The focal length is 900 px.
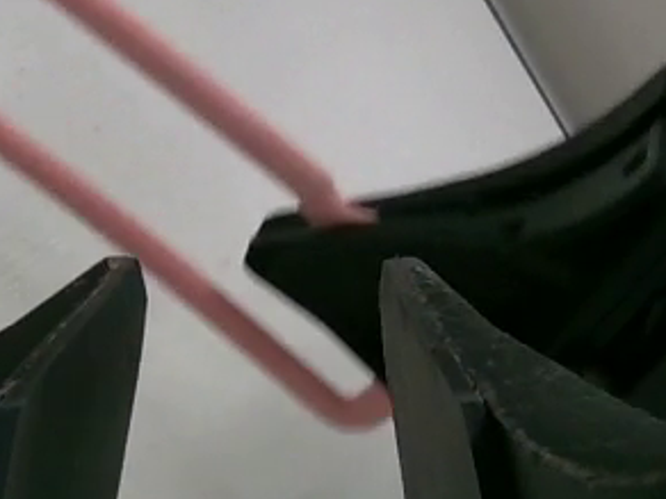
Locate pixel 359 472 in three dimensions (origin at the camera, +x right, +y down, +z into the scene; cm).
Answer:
(1.1, 9.5, 39.3)

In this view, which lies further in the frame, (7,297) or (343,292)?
(7,297)

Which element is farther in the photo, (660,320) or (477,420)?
(660,320)

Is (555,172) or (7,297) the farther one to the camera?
(7,297)

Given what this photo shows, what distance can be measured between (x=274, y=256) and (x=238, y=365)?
12.7 cm

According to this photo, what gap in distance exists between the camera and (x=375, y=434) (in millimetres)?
404

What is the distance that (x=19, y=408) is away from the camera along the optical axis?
0.09 m

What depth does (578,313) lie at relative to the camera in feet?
0.68

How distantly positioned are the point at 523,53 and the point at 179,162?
1.040ft

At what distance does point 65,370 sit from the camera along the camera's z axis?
10.5cm

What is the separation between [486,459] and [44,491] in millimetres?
49

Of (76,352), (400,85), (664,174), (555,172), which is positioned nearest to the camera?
(76,352)

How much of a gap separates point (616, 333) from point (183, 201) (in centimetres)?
20.6

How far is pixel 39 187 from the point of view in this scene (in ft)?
1.03

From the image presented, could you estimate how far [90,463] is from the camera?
0.397ft

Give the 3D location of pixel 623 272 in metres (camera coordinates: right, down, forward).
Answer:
(0.063, 0.005, 0.197)

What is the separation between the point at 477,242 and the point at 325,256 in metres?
0.04

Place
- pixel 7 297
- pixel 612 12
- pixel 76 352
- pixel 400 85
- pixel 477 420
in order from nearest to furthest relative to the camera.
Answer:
pixel 477 420
pixel 76 352
pixel 7 297
pixel 400 85
pixel 612 12

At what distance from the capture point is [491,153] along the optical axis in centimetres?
51.5

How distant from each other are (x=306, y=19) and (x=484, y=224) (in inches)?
9.89

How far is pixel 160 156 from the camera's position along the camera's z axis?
363 mm

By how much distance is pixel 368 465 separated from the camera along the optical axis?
1.305 feet

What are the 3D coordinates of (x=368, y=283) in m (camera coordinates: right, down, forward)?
(0.009, 0.009, 0.241)
